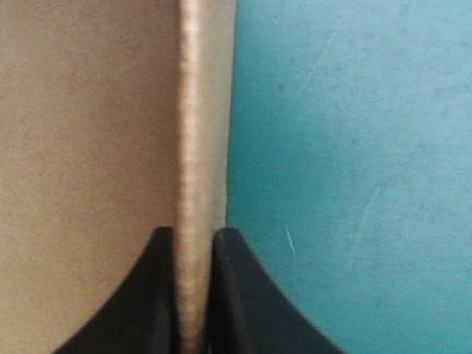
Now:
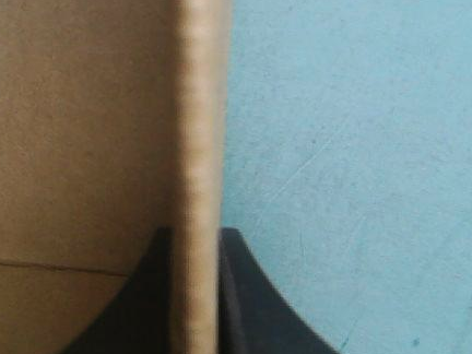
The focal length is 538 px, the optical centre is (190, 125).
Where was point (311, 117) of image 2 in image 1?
[269, 45]
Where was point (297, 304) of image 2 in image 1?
hidden
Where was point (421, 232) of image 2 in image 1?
[470, 195]
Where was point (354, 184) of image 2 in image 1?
[352, 140]
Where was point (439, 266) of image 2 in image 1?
out of view
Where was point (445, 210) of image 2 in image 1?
out of view
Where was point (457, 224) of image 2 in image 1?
out of view
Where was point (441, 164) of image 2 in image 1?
out of view
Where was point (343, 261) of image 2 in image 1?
[349, 257]
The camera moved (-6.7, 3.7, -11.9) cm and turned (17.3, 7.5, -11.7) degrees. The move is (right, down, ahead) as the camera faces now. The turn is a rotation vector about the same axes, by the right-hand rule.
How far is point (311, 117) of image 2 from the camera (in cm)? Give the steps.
Same point in image 1: (269, 45)
Lens distortion: small
Corrected for the turn = (269, 45) rotated by (-17.3, -7.5, 11.7) degrees = (196, 218)
Shift in x = 196 - 311 = -115 px
Pixels from centre = 196 - 190 = 6 px
Depth = (focal length * move right - pixels from centre * move ahead) / shift = (538 * (-6.7) - 6 * (-11.9)) / (-115) = (-3604.6 - (-71.4)) / (-115) = -3533.2 / (-115) = 30.7 cm
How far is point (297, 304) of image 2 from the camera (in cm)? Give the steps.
Same point in image 1: hidden, so can't triangulate
Estimated depth ~ 28.7 cm
